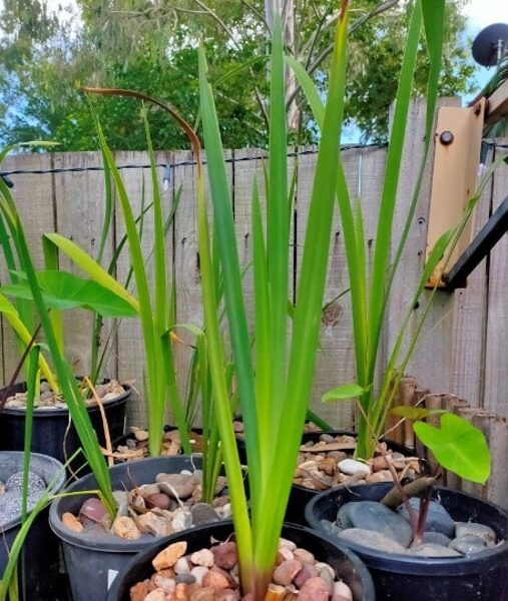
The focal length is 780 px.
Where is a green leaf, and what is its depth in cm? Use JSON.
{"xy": [457, 447], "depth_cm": 60.3}
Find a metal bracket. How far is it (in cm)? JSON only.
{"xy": [454, 176], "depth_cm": 109.0}
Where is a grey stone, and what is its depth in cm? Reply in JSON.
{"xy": [376, 520], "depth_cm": 76.3}
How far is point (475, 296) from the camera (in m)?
1.196
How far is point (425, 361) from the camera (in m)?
1.177
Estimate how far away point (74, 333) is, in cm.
136.1
